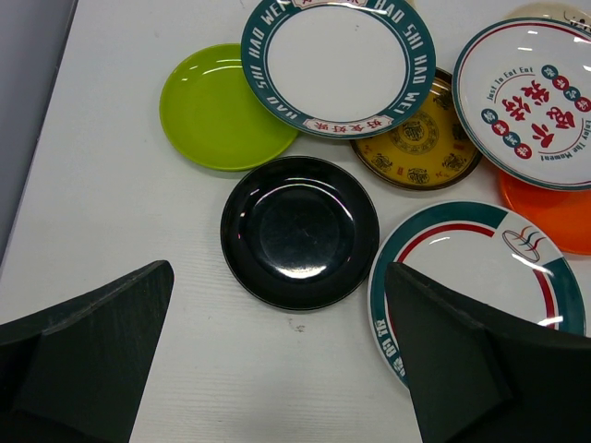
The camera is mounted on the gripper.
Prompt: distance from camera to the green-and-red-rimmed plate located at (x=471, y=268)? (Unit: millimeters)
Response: Approx. 349 millimeters.

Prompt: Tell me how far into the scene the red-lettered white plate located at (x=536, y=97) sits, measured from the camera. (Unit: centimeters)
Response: Approx. 38 centimeters.

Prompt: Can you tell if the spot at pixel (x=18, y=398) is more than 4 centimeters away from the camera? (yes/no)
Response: Yes.

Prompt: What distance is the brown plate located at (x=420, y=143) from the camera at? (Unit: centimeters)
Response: Approx. 38 centimeters.

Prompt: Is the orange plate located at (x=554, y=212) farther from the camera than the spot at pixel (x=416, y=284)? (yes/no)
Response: Yes.

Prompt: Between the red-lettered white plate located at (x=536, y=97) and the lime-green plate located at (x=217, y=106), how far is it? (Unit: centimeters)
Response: Approx. 34 centimeters.

